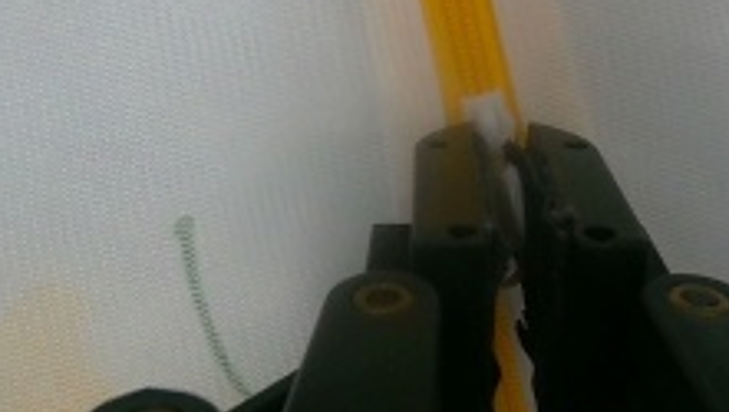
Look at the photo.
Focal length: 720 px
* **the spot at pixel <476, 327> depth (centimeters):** 7.7
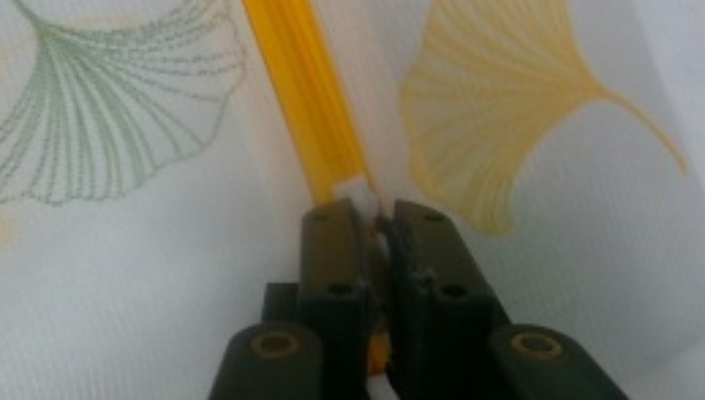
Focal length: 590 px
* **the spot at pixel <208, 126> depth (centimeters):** 11.6
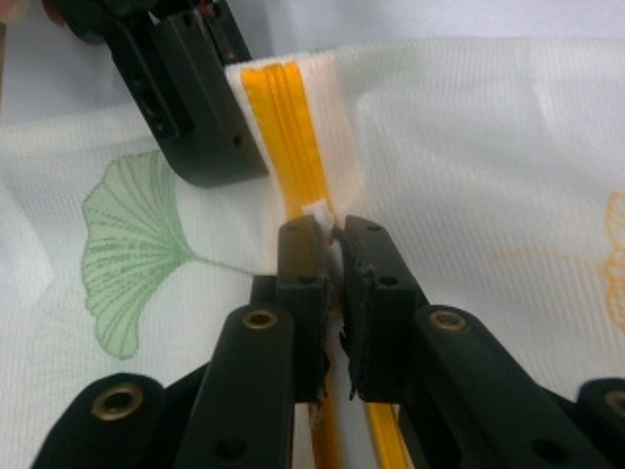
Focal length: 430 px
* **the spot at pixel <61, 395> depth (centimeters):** 10.2
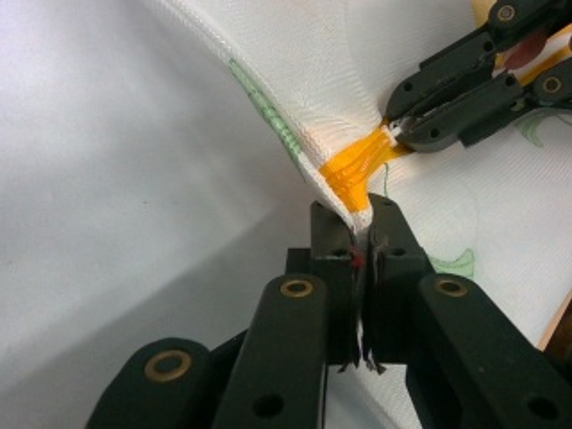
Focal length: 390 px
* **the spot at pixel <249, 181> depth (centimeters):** 12.0
